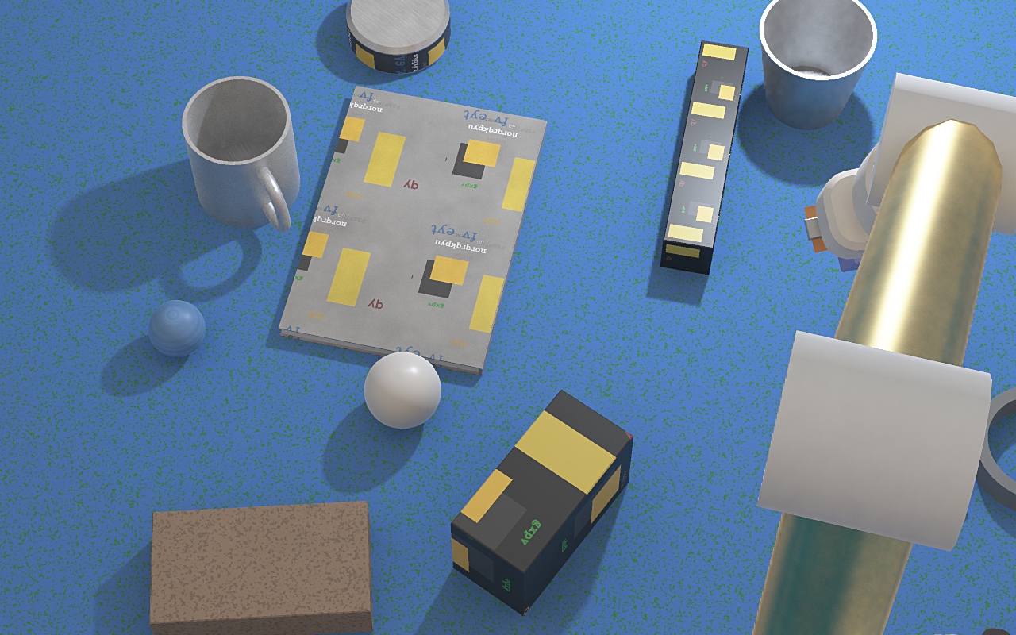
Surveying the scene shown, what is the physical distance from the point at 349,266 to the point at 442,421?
0.484 ft

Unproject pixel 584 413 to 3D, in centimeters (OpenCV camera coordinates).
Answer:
(5.4, 6.8, 151.7)

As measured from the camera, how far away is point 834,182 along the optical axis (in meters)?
1.253

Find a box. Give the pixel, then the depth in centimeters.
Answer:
[541,502], 148.3 centimeters

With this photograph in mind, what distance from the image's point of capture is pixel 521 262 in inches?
65.76

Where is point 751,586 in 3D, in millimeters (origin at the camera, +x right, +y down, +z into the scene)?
(174, 192, 1535)

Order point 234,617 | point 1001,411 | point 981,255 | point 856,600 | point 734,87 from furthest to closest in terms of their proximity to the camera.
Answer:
1. point 734,87
2. point 1001,411
3. point 234,617
4. point 981,255
5. point 856,600

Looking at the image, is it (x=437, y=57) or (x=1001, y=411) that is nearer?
(x=1001, y=411)

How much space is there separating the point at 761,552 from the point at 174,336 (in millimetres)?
460

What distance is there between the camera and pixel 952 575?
1.539 m

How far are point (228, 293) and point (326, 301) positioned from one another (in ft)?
0.259

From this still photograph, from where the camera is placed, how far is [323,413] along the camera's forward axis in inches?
63.16

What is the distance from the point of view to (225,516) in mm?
1521

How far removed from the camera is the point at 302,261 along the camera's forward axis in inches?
65.22

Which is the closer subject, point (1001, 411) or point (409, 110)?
point (1001, 411)

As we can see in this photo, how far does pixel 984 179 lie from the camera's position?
104.9 centimetres

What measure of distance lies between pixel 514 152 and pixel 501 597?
37.8 centimetres

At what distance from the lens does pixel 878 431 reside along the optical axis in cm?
81.6
